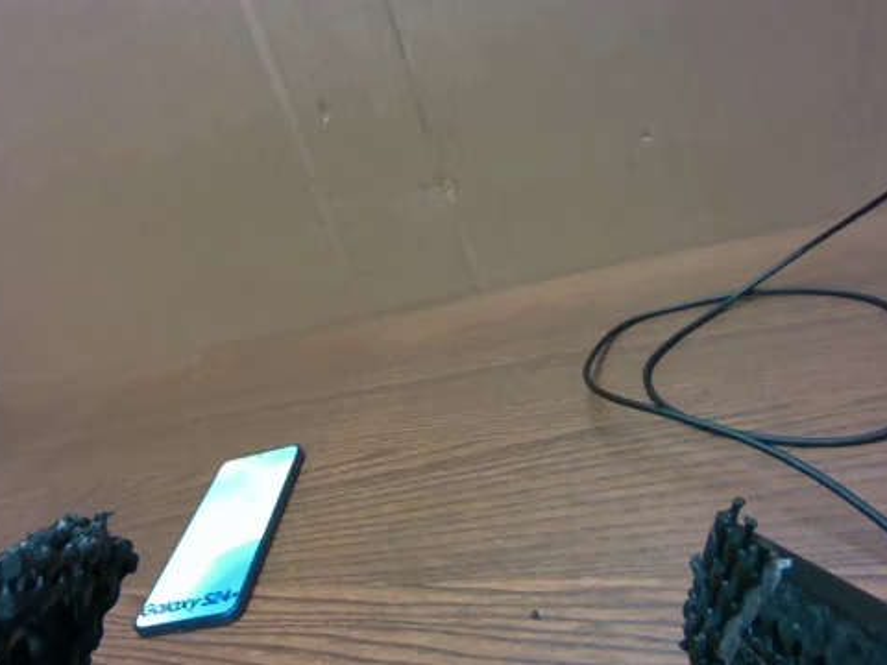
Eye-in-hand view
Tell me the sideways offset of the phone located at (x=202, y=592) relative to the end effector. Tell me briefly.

Best guess: 13.1 cm left.

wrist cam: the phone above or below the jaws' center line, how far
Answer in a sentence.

Move 23.1 cm down.

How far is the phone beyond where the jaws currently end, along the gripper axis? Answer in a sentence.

That'd be 19.6 cm.

